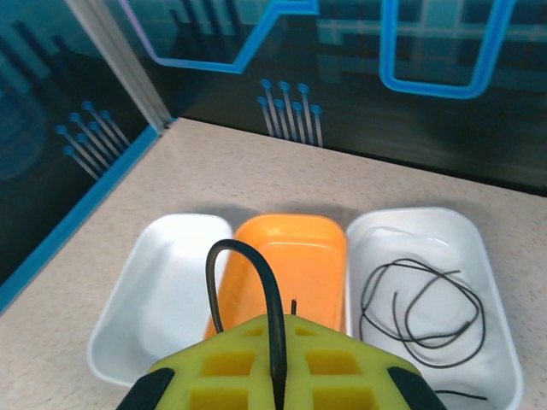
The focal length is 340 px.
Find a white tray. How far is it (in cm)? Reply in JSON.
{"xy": [156, 315], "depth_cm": 50.9}
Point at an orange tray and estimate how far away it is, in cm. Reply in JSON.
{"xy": [302, 247], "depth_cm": 51.3}
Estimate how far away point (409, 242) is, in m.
0.476
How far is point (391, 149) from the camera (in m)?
0.563
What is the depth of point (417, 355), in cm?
39.7
